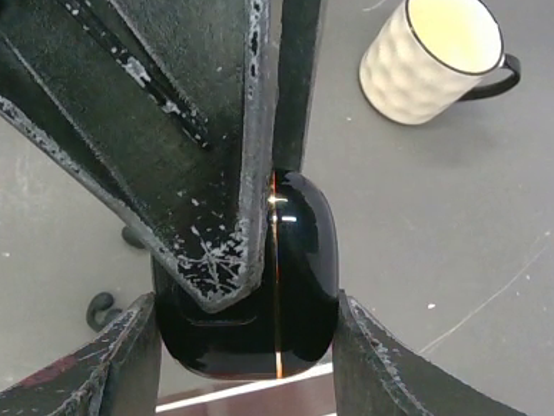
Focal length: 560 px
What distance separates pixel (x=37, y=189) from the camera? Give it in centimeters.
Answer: Around 36.7 cm.
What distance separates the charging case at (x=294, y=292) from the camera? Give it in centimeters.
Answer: Around 12.7 cm.
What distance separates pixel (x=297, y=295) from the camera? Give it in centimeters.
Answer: Around 12.7 cm.
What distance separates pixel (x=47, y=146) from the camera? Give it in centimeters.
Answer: Around 10.4 cm.
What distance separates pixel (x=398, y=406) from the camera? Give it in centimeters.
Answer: Around 7.9 cm.
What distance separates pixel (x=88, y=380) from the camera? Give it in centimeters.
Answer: Around 8.7 cm.
